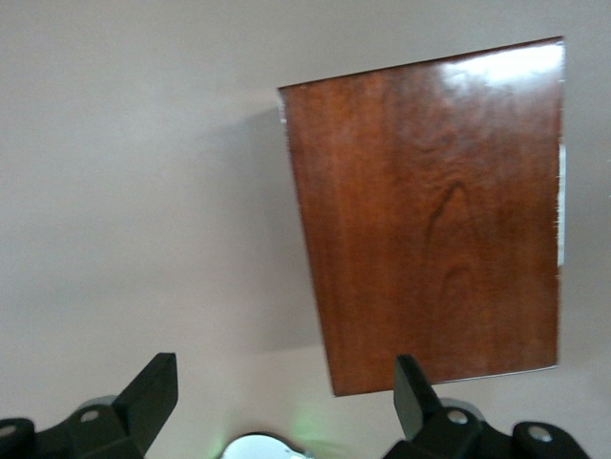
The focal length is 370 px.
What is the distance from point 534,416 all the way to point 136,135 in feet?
2.806

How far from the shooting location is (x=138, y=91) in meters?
0.549

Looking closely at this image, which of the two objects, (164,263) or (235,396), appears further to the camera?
(235,396)

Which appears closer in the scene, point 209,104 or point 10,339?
point 209,104

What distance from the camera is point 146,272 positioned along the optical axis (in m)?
0.629

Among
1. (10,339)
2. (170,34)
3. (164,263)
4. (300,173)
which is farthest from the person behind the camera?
(10,339)

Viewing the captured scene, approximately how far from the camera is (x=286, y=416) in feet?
2.307

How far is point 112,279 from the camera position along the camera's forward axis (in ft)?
2.082

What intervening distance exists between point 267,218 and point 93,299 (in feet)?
1.139

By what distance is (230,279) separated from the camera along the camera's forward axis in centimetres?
62.8

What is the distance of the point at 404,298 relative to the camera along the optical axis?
394mm

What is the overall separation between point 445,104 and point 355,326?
0.242 m

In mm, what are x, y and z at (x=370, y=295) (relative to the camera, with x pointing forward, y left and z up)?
(394, -66, -65)

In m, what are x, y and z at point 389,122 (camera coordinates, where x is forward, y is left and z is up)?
(0.345, -0.076, 0.103)

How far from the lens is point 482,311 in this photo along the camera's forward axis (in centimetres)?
39.5

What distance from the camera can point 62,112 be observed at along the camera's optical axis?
0.561 meters

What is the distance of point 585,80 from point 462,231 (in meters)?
0.360

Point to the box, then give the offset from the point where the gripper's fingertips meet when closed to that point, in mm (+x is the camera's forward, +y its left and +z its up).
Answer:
[430,220], offset (205, -132, 75)
